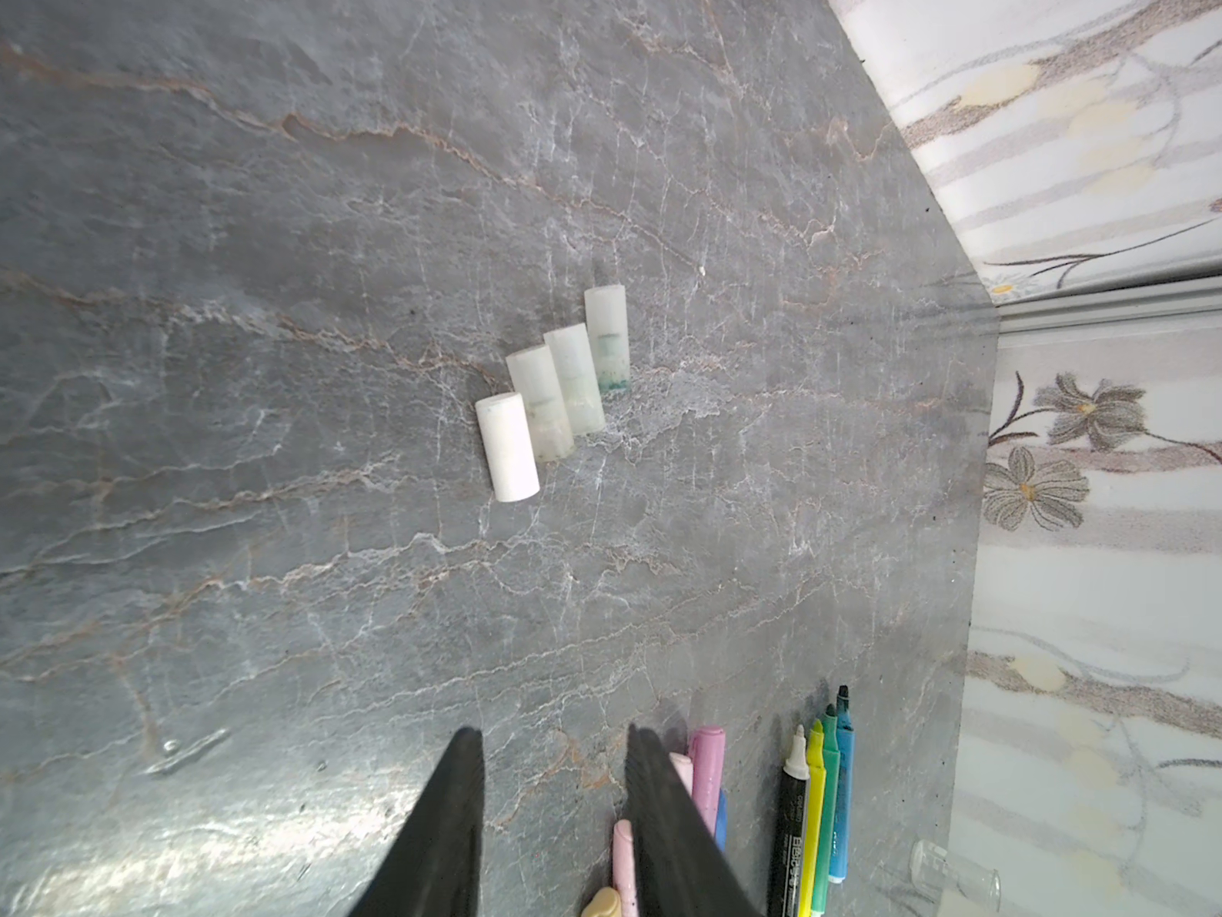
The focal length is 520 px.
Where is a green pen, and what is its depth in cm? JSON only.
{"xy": [832, 720], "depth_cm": 33.8}
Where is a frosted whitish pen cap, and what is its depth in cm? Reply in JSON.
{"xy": [499, 412], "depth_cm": 16.1}
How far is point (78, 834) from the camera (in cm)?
11.1
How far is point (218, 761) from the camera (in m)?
0.127
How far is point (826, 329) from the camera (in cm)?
32.8
